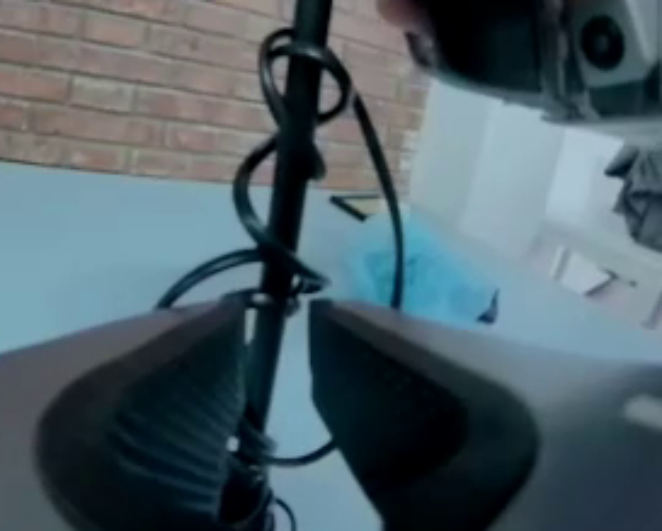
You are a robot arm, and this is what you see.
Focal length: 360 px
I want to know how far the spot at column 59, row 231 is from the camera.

0.403 metres

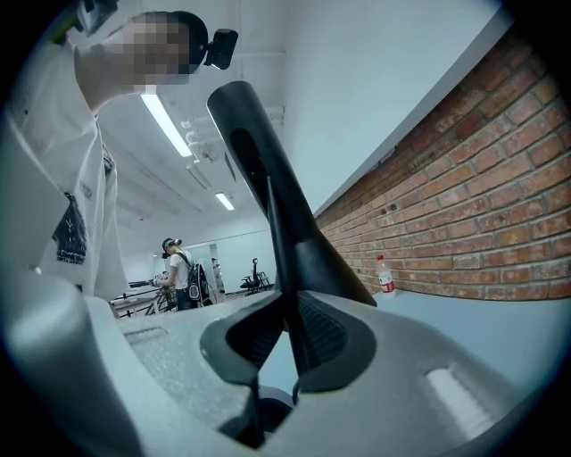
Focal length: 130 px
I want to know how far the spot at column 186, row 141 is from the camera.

1.440 metres

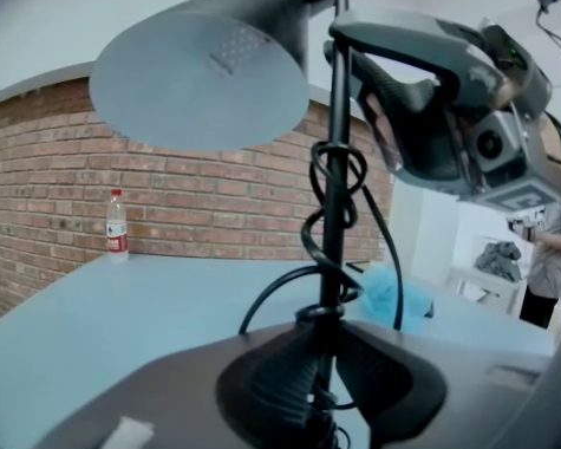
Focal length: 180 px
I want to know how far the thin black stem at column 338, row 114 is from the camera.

0.087 metres

